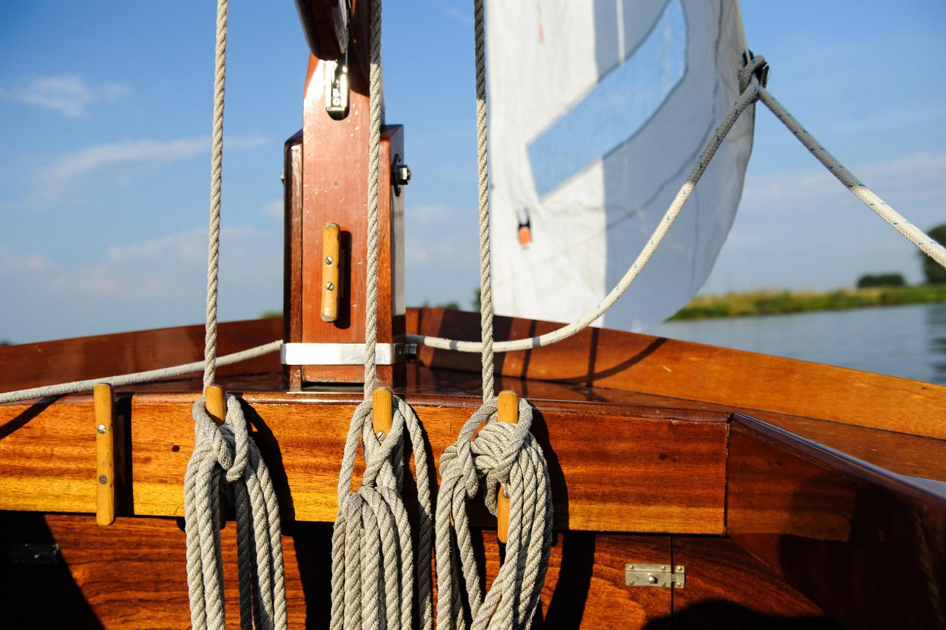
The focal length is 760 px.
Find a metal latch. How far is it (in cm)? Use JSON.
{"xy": [337, 88], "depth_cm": 82.7}
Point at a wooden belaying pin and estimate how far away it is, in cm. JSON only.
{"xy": [503, 498], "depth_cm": 66.7}
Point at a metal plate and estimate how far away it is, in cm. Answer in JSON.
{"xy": [343, 353], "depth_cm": 82.4}
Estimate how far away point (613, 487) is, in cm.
68.8
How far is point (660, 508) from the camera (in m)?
0.689
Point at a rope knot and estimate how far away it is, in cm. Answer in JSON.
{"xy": [223, 437], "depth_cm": 67.7}
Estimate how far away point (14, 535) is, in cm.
77.6
